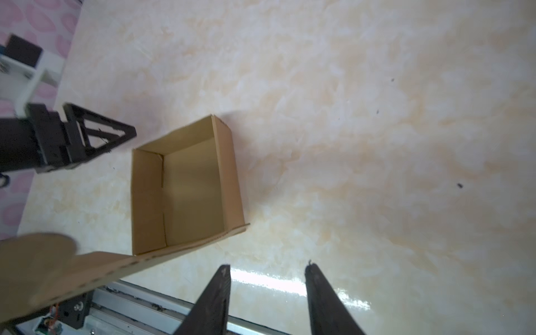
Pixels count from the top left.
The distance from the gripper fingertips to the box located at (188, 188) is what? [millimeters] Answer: ~254 millimeters
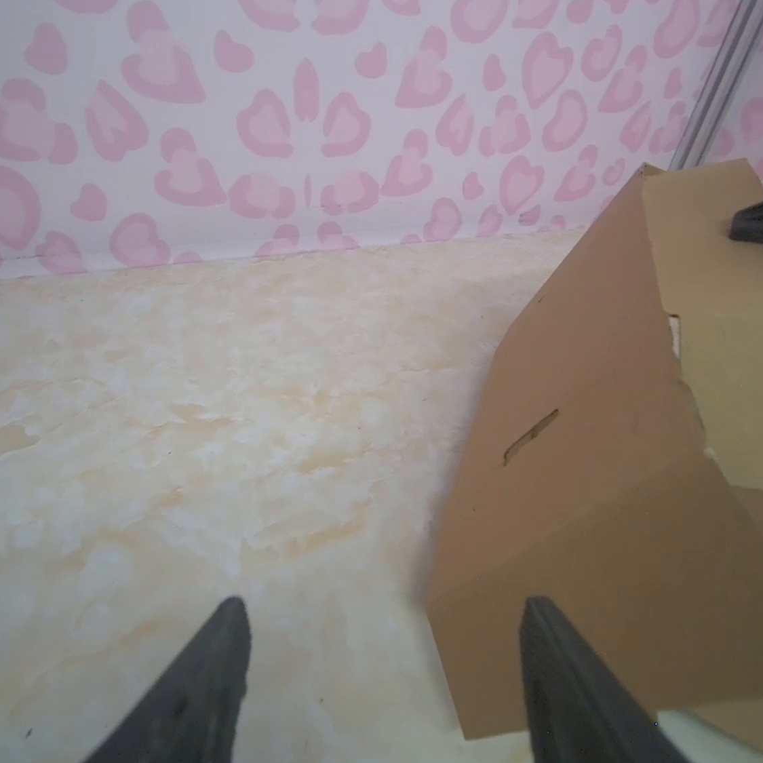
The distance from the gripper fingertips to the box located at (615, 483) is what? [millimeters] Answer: ~84 millimeters
